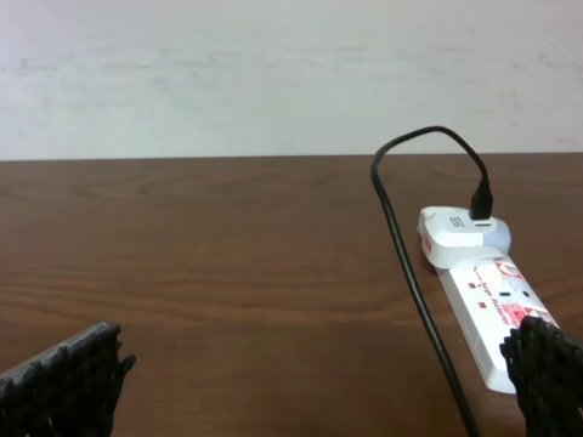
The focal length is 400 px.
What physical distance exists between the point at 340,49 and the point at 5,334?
487 mm

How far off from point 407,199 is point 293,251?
16.5 cm

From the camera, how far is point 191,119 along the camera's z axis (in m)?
0.586

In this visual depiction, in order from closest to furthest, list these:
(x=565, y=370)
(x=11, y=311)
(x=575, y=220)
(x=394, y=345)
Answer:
(x=565, y=370), (x=394, y=345), (x=11, y=311), (x=575, y=220)

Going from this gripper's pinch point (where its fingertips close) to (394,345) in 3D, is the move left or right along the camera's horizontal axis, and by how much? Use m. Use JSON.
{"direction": "right", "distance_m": 0.075}

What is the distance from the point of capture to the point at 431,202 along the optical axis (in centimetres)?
46.6

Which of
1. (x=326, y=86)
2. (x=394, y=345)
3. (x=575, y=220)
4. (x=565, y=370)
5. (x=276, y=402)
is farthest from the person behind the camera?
(x=326, y=86)

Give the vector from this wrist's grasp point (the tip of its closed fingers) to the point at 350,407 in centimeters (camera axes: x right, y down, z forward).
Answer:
(3.6, 9.0, 16.2)

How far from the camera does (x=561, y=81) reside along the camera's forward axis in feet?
1.758

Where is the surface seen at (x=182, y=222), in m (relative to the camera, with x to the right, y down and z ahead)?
(-0.127, 0.005, 0.468)

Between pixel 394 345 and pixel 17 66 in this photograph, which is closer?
pixel 394 345

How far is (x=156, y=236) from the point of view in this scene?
17.69 inches

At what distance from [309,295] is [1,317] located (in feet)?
0.891

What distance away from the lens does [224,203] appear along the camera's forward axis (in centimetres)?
50.2

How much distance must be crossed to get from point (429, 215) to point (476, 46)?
311 mm

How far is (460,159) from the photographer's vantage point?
56.1 cm

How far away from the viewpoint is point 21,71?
56.0 centimetres

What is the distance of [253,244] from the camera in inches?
16.61

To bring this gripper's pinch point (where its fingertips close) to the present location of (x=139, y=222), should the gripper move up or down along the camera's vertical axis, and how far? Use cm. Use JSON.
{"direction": "up", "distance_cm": 2.9}

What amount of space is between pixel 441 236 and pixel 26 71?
592 mm

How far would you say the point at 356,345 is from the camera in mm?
299

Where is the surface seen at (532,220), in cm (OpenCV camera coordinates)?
(27.0, 0.2, 42.8)

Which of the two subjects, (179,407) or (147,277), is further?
(147,277)

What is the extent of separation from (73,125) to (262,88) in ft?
0.960

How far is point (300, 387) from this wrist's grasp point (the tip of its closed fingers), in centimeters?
19.6

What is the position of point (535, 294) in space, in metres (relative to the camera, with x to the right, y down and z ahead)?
(0.195, 0.061, 0.307)
